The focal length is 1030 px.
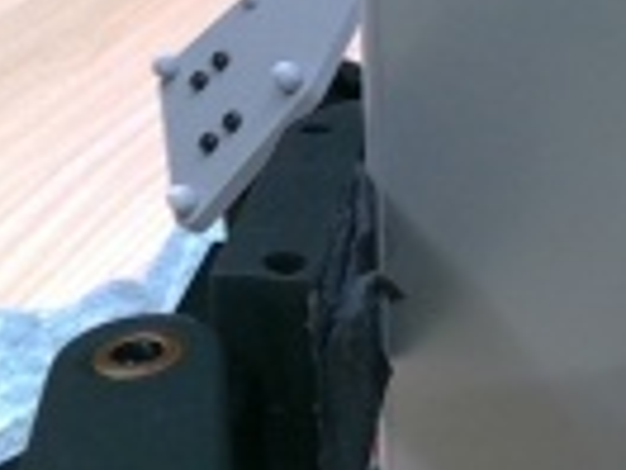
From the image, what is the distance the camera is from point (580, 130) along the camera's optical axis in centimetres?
7.8

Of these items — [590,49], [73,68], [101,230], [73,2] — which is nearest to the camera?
[590,49]

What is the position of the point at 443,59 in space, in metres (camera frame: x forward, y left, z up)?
(0.077, -0.010, 0.013)

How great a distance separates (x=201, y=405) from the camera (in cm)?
6.8

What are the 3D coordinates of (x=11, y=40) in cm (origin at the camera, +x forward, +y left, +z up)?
(52.4, 14.3, 9.5)

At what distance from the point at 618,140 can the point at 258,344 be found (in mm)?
31

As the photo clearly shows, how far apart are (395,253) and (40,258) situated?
0.341 metres

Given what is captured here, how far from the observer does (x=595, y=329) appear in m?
0.090

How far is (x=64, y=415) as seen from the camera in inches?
2.72

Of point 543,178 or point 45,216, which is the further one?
point 45,216

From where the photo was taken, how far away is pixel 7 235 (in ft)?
1.400

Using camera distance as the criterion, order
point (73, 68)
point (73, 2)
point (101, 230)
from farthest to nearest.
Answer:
1. point (73, 2)
2. point (73, 68)
3. point (101, 230)

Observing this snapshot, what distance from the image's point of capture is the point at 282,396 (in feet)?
0.256

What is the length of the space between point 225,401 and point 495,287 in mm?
31

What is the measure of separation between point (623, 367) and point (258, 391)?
0.115 ft

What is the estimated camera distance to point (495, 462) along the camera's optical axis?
10.9 cm

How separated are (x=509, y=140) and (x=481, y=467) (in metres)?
0.045

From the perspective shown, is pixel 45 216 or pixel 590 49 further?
pixel 45 216

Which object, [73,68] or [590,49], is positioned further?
[73,68]

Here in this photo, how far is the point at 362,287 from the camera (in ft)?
0.291

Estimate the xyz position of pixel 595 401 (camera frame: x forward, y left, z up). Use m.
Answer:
(0.096, -0.027, -0.016)

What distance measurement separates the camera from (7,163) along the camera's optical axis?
0.458 meters
